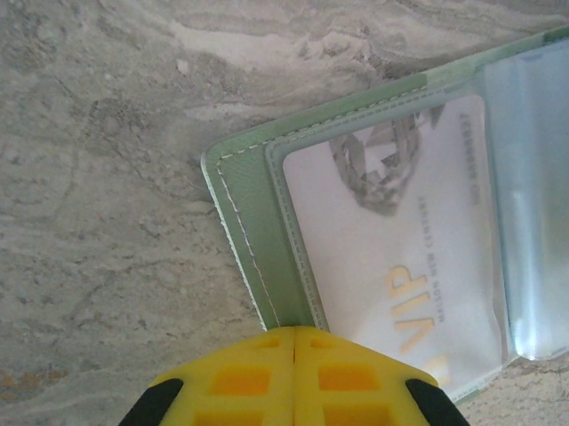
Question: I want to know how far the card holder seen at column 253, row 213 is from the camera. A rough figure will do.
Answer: 0.08 meters

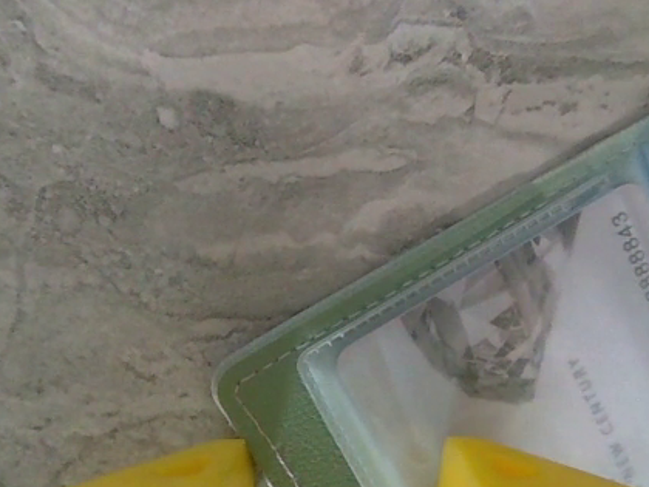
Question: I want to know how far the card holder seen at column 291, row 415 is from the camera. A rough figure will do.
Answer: 0.09 meters

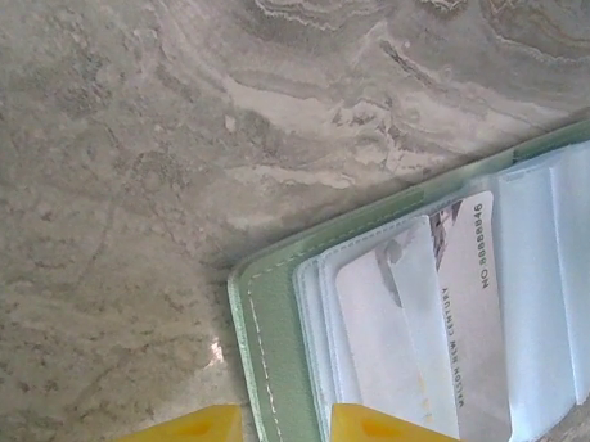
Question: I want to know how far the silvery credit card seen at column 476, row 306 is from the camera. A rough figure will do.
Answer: 0.14 meters

